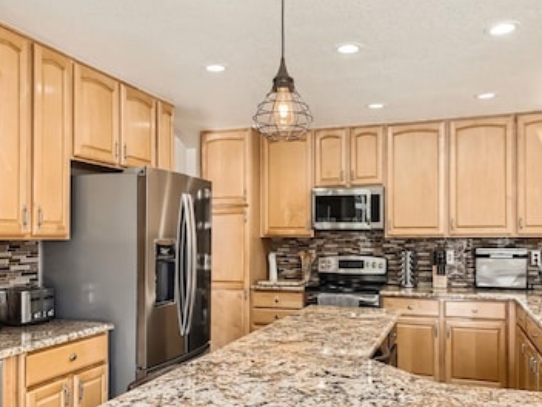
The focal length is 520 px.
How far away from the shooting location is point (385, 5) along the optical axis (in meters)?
2.26

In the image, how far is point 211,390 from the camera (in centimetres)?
156

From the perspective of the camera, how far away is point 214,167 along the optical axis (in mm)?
4859

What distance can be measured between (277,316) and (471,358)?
164 centimetres

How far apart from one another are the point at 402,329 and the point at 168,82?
2676 mm

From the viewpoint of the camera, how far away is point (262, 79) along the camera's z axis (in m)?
3.34

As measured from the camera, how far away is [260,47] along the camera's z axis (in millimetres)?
2761

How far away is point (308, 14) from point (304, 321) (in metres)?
1.52

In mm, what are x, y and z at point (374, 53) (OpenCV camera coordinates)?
(566, -812, 2859)

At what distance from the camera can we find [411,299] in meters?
4.28

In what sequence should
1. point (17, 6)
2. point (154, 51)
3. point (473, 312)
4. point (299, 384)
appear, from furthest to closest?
point (473, 312) > point (154, 51) > point (17, 6) > point (299, 384)

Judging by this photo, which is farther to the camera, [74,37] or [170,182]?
[170,182]

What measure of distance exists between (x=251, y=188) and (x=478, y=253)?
6.82 ft

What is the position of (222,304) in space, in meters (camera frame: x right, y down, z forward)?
(-0.44, 0.93, 4.73)

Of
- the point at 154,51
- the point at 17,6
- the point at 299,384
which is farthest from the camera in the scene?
the point at 154,51

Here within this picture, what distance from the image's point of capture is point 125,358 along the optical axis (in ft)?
9.34

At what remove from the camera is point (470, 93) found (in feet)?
12.1

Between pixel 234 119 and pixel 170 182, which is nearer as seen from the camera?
pixel 170 182

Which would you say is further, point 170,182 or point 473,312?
point 473,312

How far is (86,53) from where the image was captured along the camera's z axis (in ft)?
9.42

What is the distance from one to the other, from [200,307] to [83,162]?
47.8 inches

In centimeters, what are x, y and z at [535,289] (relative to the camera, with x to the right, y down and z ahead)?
(225, 73, 437)

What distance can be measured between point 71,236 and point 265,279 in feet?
7.88
